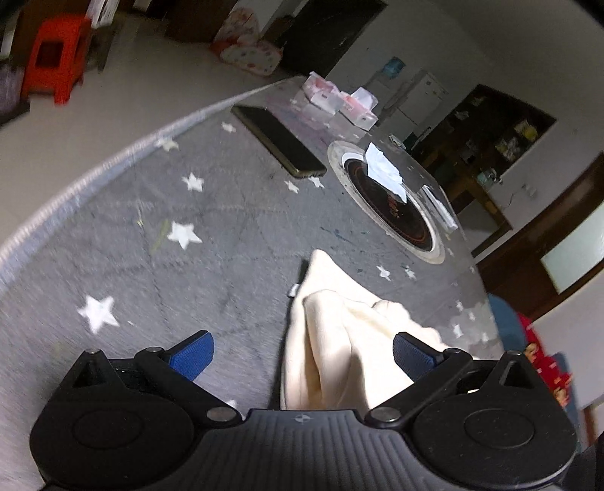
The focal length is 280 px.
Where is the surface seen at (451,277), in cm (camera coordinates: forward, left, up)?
(48.8, -28.5, -2.3)

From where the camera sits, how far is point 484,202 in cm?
201.0

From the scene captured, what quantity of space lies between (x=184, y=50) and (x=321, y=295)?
3.50 metres

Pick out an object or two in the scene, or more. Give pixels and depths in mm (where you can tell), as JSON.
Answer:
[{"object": "tablecloth", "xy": [151, 246], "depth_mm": 176}, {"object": "red stool", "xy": [53, 57]}, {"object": "cream garment", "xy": [340, 332], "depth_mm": 185}, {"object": "round inset cooktop", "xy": [385, 196], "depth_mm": 527}, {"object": "black phone", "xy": [278, 140], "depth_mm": 363}]

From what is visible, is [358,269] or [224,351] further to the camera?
[358,269]

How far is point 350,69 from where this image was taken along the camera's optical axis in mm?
3863

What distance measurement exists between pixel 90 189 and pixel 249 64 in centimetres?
346.9

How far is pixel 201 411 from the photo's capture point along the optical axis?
0.199 feet

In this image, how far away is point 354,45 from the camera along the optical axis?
3.55 m

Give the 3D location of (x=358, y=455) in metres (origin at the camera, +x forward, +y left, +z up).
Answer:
(0.047, -0.011, -0.039)

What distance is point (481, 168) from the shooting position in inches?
113.86

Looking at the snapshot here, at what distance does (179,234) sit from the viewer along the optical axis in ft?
0.64

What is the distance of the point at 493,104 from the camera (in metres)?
3.05

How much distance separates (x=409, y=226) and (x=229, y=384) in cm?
45.5

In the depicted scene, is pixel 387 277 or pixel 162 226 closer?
pixel 162 226

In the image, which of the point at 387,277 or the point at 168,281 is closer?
the point at 168,281

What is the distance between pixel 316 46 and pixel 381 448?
5.11m

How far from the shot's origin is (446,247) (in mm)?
576
